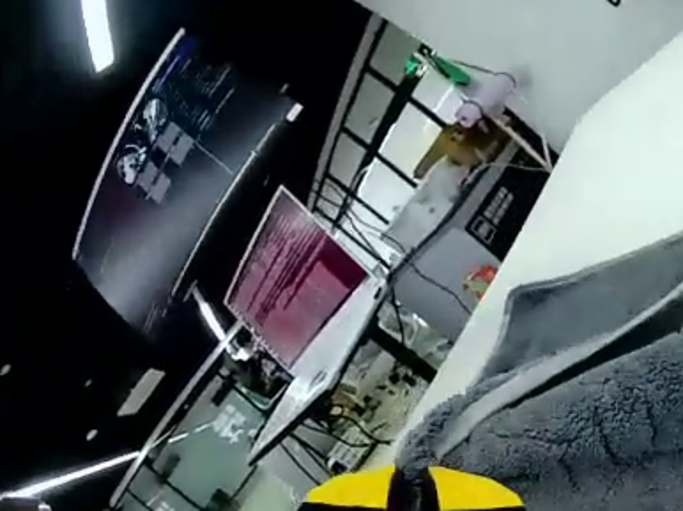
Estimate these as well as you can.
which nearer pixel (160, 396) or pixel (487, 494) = pixel (487, 494)
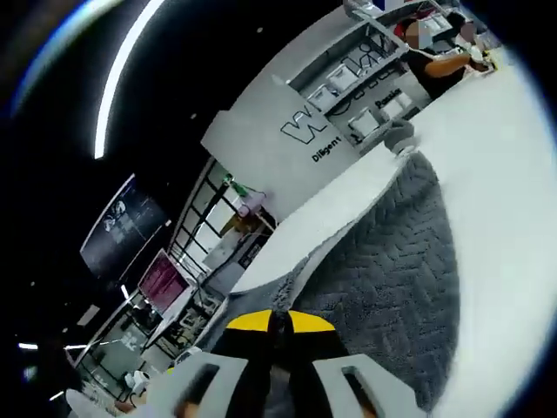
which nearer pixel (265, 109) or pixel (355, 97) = pixel (355, 97)
